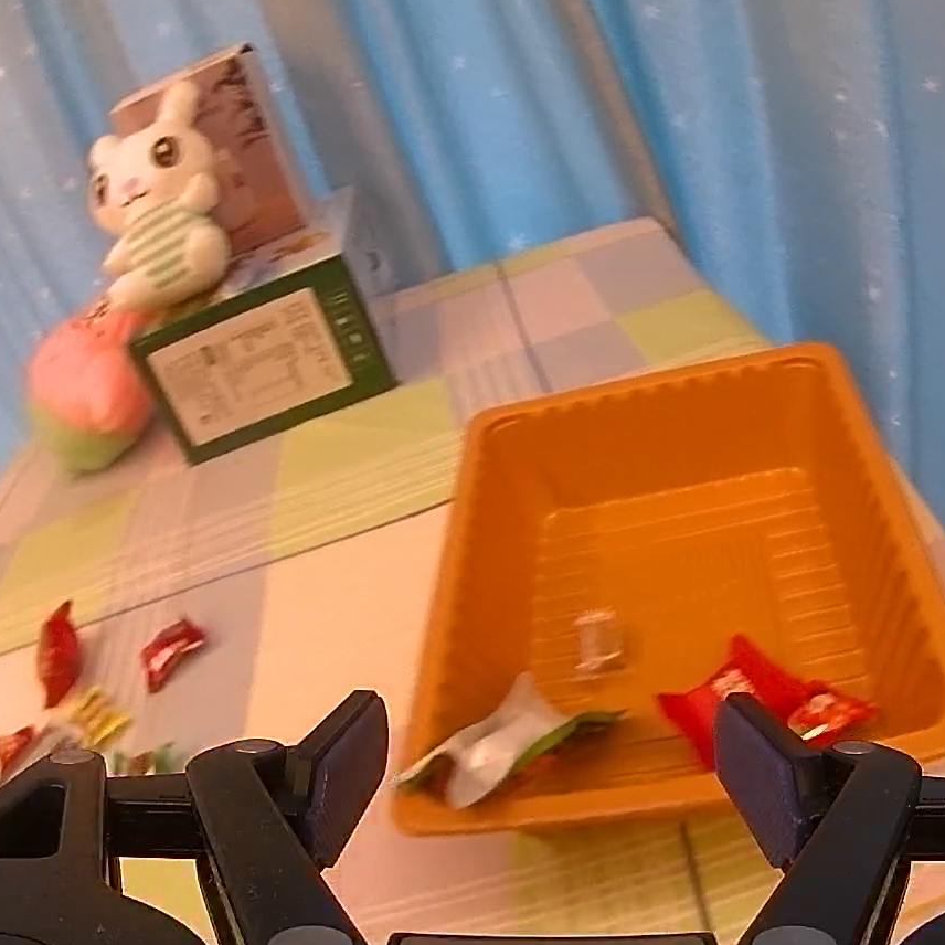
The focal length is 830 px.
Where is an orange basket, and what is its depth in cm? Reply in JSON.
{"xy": [715, 501], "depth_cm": 46.8}
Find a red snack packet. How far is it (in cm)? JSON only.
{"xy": [59, 646], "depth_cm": 49.1}
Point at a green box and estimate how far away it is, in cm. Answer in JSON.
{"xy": [286, 347], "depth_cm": 64.3}
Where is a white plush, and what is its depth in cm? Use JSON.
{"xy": [151, 192], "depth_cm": 59.0}
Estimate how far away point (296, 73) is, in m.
0.749
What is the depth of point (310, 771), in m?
0.096
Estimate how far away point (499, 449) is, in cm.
47.7
